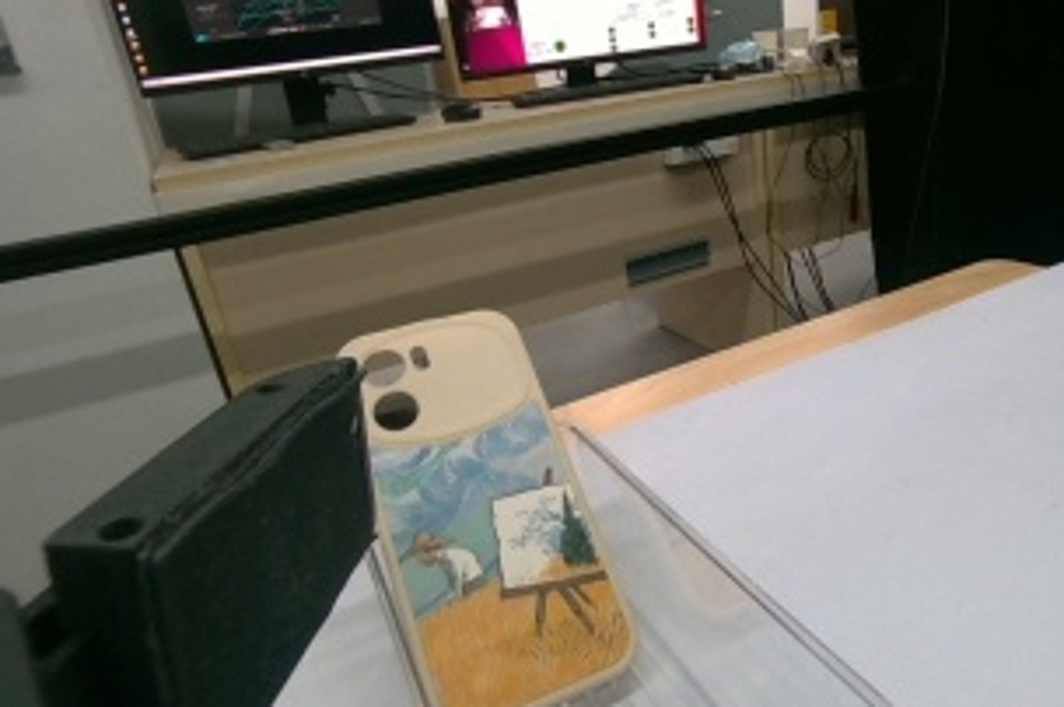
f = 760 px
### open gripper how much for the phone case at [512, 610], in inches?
It's about 3 in across.

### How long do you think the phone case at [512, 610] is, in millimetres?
About 162 mm, I think.

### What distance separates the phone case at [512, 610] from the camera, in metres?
I'd say 0.28 m.

